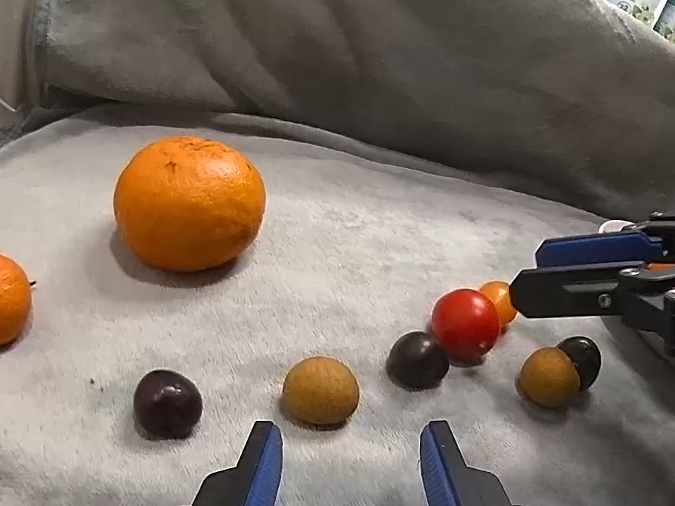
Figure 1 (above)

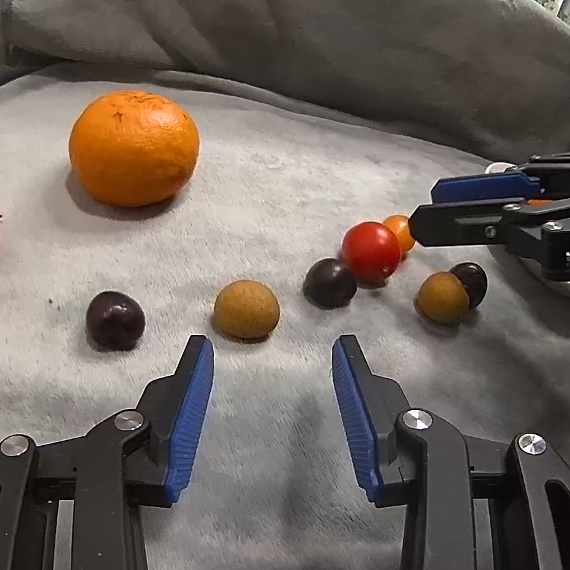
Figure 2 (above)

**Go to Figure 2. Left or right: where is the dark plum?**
Left

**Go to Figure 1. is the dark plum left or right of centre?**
Left

